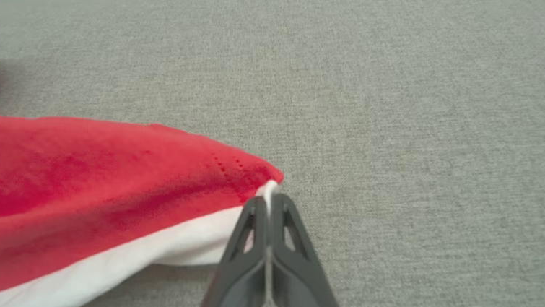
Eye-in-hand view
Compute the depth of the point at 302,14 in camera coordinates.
Close to 0.263 metres.

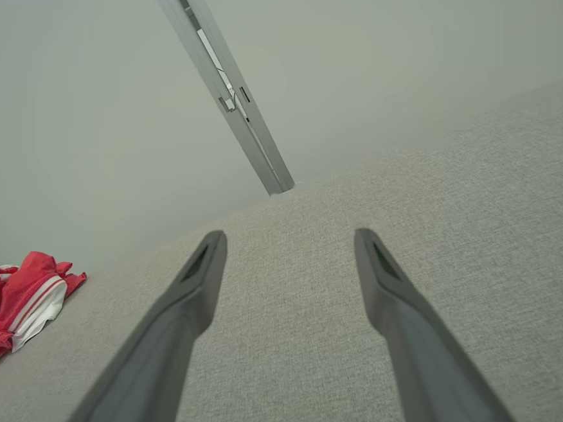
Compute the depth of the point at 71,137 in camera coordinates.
Close to 0.762 metres.

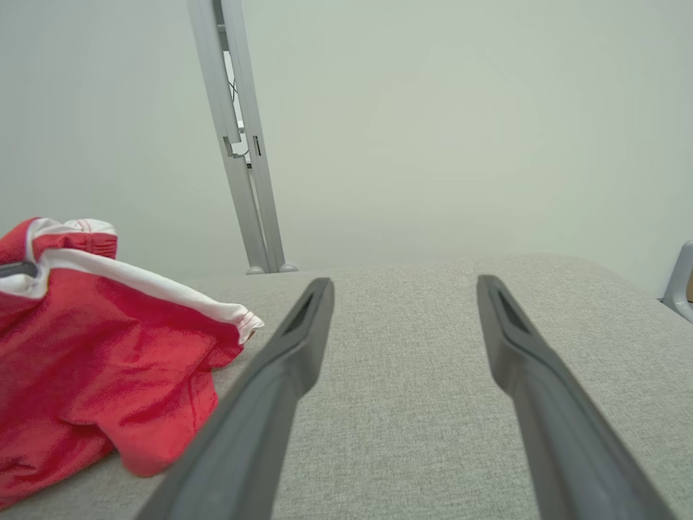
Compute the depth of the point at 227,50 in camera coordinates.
Close to 0.620 metres.

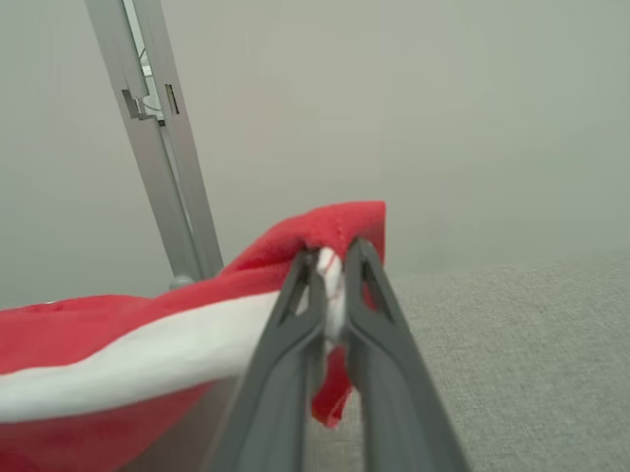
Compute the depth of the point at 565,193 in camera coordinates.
Close to 0.621 metres.

